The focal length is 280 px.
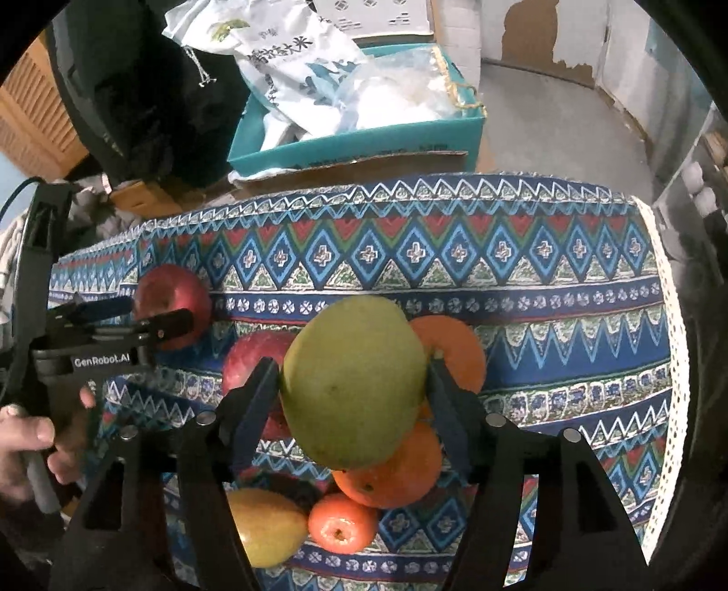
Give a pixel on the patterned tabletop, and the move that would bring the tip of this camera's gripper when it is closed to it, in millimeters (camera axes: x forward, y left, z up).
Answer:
(568, 290), offset (43, -169, 39)

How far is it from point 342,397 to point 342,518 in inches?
4.22

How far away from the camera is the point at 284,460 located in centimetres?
18.3

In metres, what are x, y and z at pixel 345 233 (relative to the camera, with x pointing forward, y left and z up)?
(0.218, 0.005, 0.048)

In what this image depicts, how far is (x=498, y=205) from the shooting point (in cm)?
19.6

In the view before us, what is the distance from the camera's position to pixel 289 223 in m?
0.227

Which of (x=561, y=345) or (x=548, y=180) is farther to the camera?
(x=548, y=180)

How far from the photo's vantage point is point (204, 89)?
1.177 feet

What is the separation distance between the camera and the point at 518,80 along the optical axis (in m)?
0.807

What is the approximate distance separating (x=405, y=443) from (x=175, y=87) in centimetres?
64.2

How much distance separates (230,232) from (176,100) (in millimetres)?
422

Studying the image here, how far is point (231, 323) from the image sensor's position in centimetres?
22.8

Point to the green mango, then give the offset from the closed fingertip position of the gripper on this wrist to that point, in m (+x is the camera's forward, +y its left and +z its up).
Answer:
(353, 386), offset (-0.042, 0.001, 0.007)

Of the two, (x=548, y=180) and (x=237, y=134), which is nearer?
(x=548, y=180)

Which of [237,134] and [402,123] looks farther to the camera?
[237,134]

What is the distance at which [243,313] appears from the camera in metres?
0.228

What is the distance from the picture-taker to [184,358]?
224 mm

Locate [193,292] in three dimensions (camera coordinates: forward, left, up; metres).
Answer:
(0.196, 0.124, 0.001)

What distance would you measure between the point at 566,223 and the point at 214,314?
31.8 centimetres
